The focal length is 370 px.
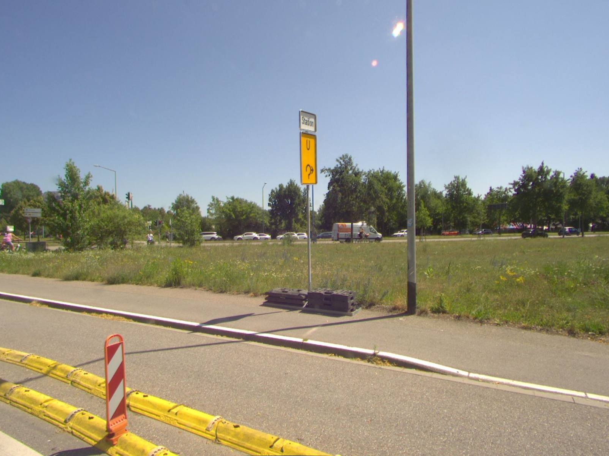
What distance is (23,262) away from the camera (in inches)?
579

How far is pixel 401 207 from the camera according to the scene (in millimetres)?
74049

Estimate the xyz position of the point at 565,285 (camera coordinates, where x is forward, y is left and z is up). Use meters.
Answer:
(9.33, -6.27, -1.33)

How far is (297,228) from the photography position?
76634 mm

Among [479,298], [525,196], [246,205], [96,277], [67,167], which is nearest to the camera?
[479,298]

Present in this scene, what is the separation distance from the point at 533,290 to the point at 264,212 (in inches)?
2694

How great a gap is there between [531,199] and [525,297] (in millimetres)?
54535

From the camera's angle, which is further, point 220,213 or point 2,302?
point 220,213

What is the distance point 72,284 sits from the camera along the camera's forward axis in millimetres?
10520

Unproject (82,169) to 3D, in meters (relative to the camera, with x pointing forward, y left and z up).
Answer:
(23.49, 14.37, 3.64)

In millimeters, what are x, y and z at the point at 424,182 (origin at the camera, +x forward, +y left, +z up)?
(79994, -25073, 9246)

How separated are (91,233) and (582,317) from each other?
26048 mm

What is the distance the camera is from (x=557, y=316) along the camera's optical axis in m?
5.98

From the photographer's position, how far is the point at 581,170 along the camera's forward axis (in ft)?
195

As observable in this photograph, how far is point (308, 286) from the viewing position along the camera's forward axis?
837 centimetres

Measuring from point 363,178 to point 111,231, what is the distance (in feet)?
97.9

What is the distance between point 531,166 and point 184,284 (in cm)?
6084

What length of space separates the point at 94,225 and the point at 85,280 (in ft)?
50.6

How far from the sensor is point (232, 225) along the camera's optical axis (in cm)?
7395

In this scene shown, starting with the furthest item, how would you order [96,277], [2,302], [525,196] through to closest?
[525,196], [96,277], [2,302]

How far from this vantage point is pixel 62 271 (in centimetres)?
1154

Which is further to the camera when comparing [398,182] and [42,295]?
[398,182]
